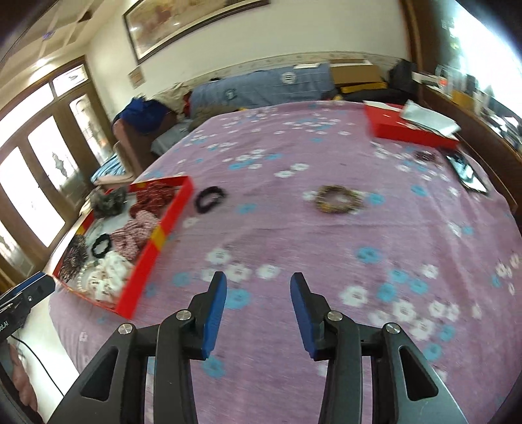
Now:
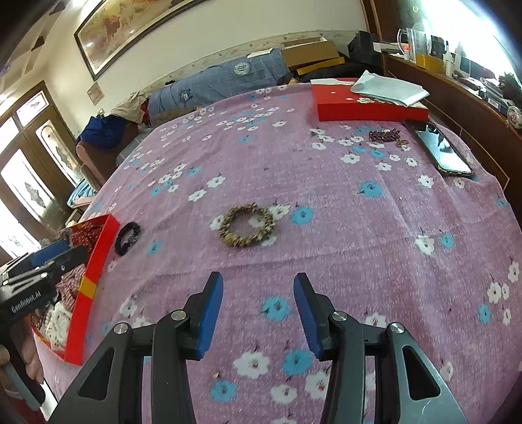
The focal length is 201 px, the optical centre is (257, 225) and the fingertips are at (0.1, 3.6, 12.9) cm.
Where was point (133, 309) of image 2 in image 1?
[226, 258]
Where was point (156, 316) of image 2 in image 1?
[258, 263]
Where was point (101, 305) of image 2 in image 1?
[175, 256]
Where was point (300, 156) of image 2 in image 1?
[367, 160]
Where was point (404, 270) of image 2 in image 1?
[443, 240]
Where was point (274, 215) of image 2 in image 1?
[358, 196]
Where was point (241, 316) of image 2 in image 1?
[344, 259]
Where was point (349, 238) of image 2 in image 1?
[409, 217]
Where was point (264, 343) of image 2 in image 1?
[361, 279]
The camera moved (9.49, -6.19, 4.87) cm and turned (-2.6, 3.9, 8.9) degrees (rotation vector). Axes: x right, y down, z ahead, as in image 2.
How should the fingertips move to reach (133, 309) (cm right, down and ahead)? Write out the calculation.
In image 1: (226, 258)
Lens distortion: too large to triangulate
Estimated depth: about 18.4 cm
Right of the camera: about -14.3 cm
Down from the camera: about 9.8 cm
From the fingertips = (right, down, depth) - fingertips = (-14.3, 9.8, 18.4) - (0.1, 3.6, 12.9) = (-14.4, 6.2, 5.5) cm
Would the fingertips close on that exact spot? no
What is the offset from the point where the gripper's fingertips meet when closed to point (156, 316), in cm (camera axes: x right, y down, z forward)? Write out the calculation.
In image 1: (258, 263)
Lens distortion: too large to triangulate
Estimated depth: about 17.3 cm
Right of the camera: about -10.4 cm
Down from the camera: about 9.5 cm
From the fingertips = (right, down, depth) - fingertips = (-10.4, 9.5, 17.3) - (0.1, 3.6, 12.9) = (-10.5, 5.9, 4.4) cm
Would the fingertips close on that exact spot? no
